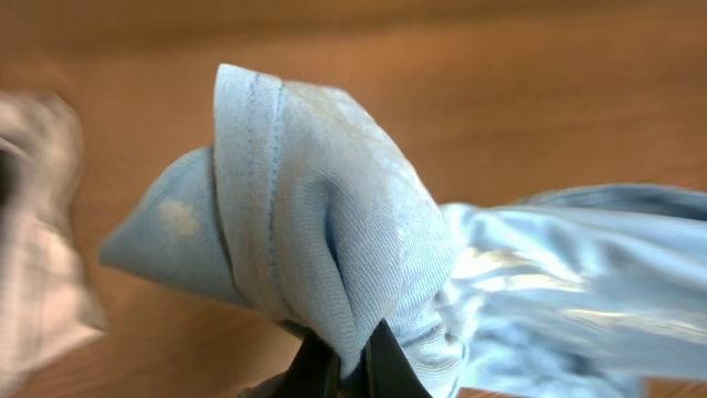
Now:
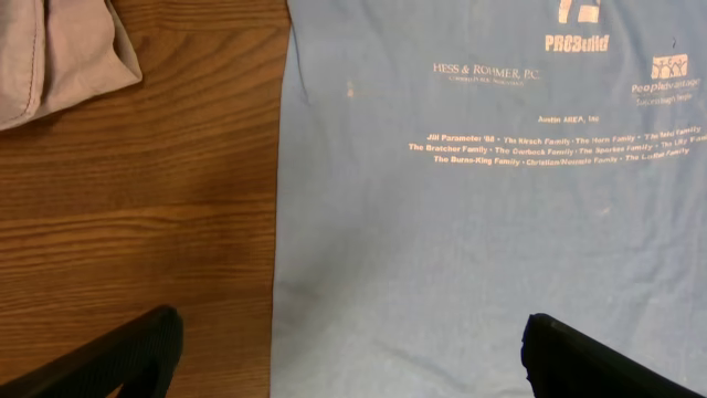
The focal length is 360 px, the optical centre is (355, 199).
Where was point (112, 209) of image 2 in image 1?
out of view
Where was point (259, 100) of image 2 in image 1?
[194, 325]
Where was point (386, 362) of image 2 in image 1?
out of view
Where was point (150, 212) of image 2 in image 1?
out of view
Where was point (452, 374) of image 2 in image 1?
out of view
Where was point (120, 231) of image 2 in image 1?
out of view
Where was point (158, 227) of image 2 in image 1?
out of view
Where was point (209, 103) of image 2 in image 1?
[155, 334]
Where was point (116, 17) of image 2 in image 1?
[83, 287]
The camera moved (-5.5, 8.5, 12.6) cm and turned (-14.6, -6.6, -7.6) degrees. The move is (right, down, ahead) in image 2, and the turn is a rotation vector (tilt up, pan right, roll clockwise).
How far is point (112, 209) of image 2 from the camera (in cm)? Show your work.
Match in image 1: out of view, so can't triangulate
Estimated depth ≈ 26.2 cm
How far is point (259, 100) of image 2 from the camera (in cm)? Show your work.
Match in image 1: (194, 325)
Lens distortion: small
With the camera's turn undone = (194, 325) rotated by (14.6, 6.6, 7.6) degrees = (240, 208)
Parallax in y = 208 - 100 = 108 px
Pixels from centre = 208 - 199 = 9 px
Depth = (focal length * move down - pixels from centre * move ahead) / parallax = (360 * 8.5 - 9 * 12.6) / 108 = (3060 - 113.4) / 108 = 2946.6 / 108 = 27.3 cm
